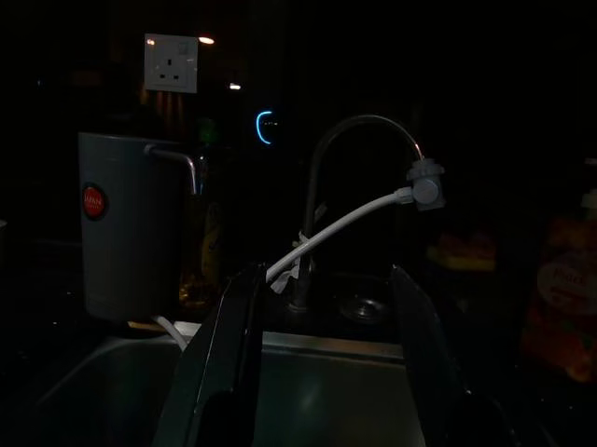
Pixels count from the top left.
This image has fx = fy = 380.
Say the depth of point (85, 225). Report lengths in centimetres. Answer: Approximately 47.3 centimeters
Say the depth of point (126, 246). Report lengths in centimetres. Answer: Approximately 46.9 centimeters
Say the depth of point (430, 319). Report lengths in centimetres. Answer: Approximately 8.1 centimeters
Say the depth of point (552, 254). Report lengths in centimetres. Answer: Approximately 47.0 centimeters
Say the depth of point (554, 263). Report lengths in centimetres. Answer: Approximately 46.8 centimeters
